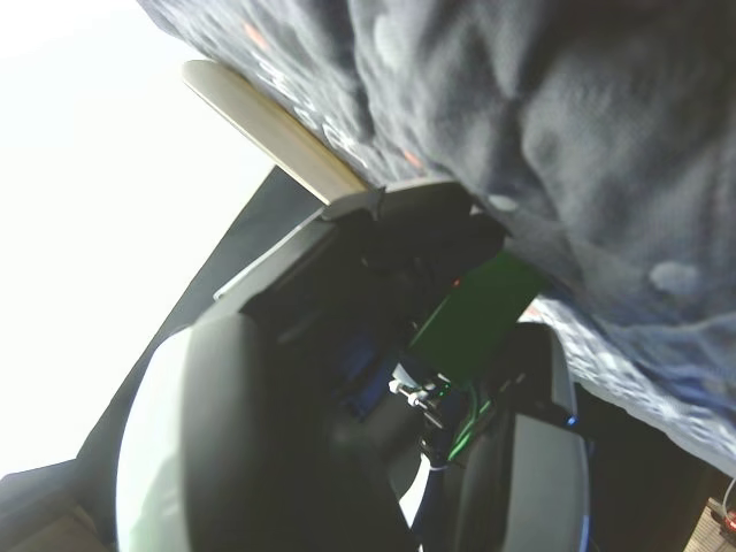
Q: Distance of pixel (216, 82) from the lens, in m? Leave out the unit.
A: 0.226
Q: What's the camera depth reading for pixel (515, 284), in m? Leave out the unit.
A: 0.128
Q: Kindly provide the distance between pixel (515, 284) and pixel (216, 82). Give it in m. Leave out the unit.
A: 0.210
